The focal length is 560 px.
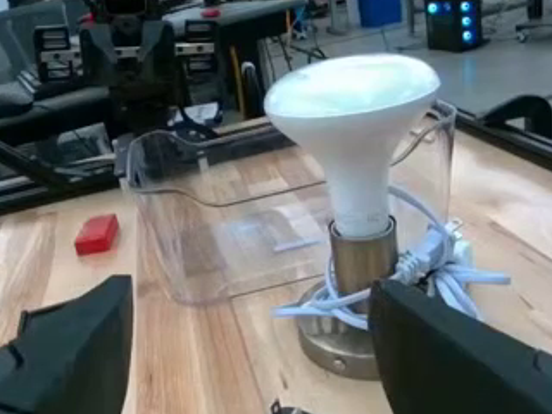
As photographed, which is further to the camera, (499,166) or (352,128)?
(499,166)

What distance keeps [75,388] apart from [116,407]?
2.3 cm

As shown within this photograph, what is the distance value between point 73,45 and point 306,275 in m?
0.328

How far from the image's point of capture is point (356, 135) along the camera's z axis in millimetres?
286

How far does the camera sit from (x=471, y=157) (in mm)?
617

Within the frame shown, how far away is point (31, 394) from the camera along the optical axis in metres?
0.059

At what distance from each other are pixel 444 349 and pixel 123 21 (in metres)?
0.518

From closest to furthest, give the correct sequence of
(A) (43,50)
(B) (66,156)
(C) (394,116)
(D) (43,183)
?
(C) (394,116) < (A) (43,50) < (D) (43,183) < (B) (66,156)

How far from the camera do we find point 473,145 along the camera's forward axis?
64.5cm

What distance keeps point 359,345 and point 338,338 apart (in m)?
0.014

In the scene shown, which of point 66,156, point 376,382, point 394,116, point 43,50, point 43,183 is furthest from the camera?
point 66,156

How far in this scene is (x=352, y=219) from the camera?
332mm

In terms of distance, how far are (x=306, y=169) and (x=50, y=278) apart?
0.311 meters

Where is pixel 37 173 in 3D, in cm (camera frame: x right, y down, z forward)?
(-30.8, -4.4, 69.2)

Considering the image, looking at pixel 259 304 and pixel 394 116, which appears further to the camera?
pixel 259 304

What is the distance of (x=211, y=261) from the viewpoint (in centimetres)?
44.0

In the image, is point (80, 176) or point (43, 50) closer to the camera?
point (43, 50)

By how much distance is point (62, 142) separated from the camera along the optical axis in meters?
1.035

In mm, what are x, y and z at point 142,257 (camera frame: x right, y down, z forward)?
(-130, 49, 533)

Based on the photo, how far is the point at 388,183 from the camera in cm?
34.3

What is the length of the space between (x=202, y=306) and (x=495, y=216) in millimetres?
255

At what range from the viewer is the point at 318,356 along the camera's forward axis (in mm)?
359

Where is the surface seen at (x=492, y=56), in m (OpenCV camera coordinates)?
(1.421, -1.006, 3.949)
